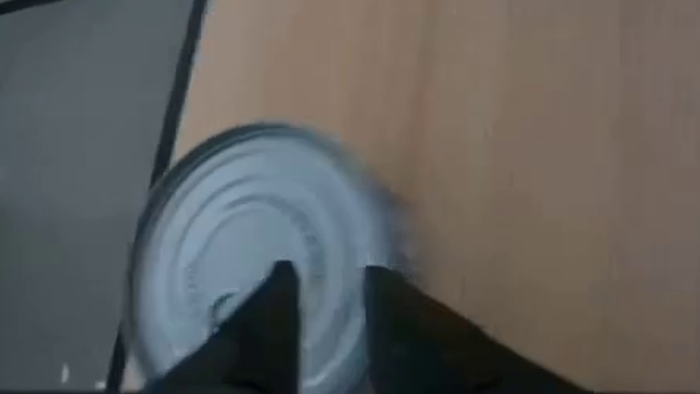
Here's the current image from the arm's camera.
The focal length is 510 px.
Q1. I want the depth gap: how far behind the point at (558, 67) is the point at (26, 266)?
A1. Just about 159.0 cm.

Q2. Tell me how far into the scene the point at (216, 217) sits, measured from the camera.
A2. Looks like 12.4 cm.

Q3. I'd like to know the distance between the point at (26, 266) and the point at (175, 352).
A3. Approximately 197.5 cm.

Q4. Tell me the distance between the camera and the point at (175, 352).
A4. It's about 11.8 cm away.

